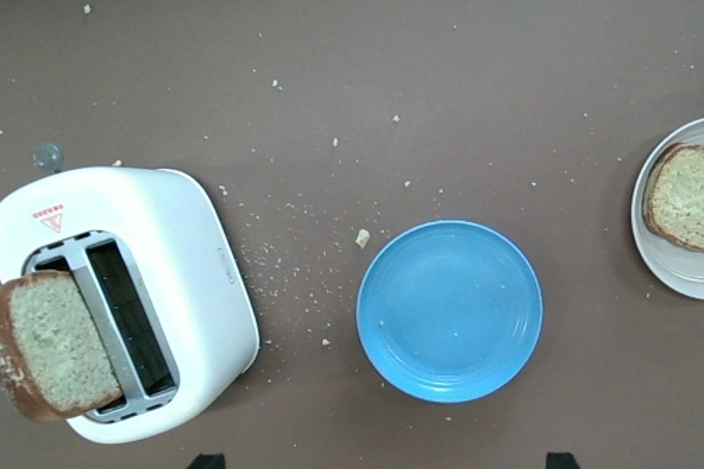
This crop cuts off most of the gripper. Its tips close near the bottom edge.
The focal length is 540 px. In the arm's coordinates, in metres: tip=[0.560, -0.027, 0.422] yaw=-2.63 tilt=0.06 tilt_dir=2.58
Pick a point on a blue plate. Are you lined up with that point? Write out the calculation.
Blue plate: pixel (450, 295)
Where the gripper would land: (400, 262)
Gap right in the picture ≈ 0.053 m
Gap up in the picture ≈ -0.038 m
Picture right, in the arm's axes = (cos(yaw), sin(yaw)) = (cos(-2.63), sin(-2.63)) = (-0.872, -0.490)
Picture up, in the arm's axes = (-sin(yaw), cos(yaw)) = (0.490, -0.872)
Move = gap right · picture right + gap up · picture up = 0.053 · (-0.872, -0.490) + (-0.038) · (0.490, -0.872) = (-0.065, 0.007) m
Target = tip + move = (0.560, -0.027) + (-0.065, 0.007) = (0.495, -0.020) m
Distance to move = √((-0.065)² + 0.007²) = 0.065 m
Lined up (within 0.02 m)? 0.065 ≥ 0.02, so no
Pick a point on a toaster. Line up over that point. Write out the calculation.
Toaster: pixel (140, 239)
Where the gripper would land: (400, 262)
Gap right in the picture ≈ -0.199 m
Gap up in the picture ≈ 0.046 m
Picture right, in the arm's axes = (cos(yaw), sin(yaw)) = (cos(-2.63), sin(-2.63)) = (-0.872, -0.490)
Picture up, in the arm's axes = (-sin(yaw), cos(yaw)) = (0.490, -0.872)
Move = gap right · picture right + gap up · picture up = -0.199 · (-0.872, -0.490) + 0.046 · (0.490, -0.872) = (0.196, 0.057) m
Target = tip + move = (0.560, -0.027) + (0.196, 0.057) = (0.756, 0.030) m
Distance to move = √(0.196² + 0.057²) = 0.204 m
Lined up to begin with (within 0.02 m)? 0.204 ≥ 0.02, so no
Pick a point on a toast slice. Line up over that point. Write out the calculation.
Toast slice: pixel (41, 334)
Where the gripper would land: (400, 262)
Gap right in the picture ≈ -0.244 m
Gap up in the picture ≈ -0.012 m
Picture right, in the arm's axes = (cos(yaw), sin(yaw)) = (cos(-2.63), sin(-2.63)) = (-0.872, -0.490)
Picture up, in the arm's axes = (-sin(yaw), cos(yaw)) = (0.490, -0.872)
Move = gap right · picture right + gap up · picture up = -0.244 · (-0.872, -0.490) + (-0.012) · (0.490, -0.872) = (0.207, 0.130) m
Target = tip + move = (0.560, -0.027) + (0.207, 0.130) = (0.767, 0.103) m
Distance to move = √(0.207² + 0.130²) = 0.244 m
Lined up to begin with (within 0.02 m)? 0.244 ≥ 0.02, so no
